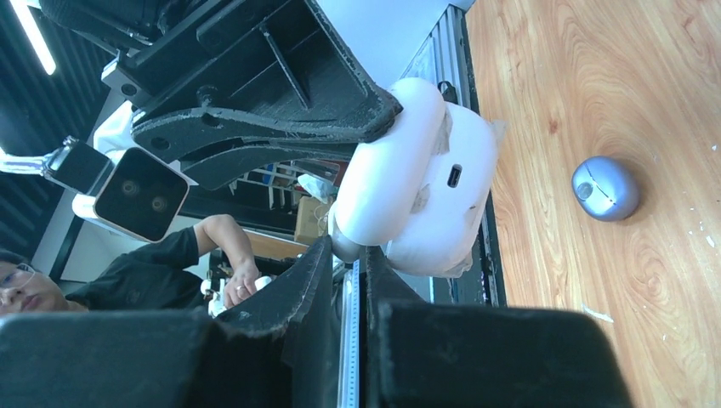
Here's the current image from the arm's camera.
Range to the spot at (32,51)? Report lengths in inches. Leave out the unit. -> 123.7
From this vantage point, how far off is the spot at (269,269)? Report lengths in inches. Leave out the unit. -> 45.4
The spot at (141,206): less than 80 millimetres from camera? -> No
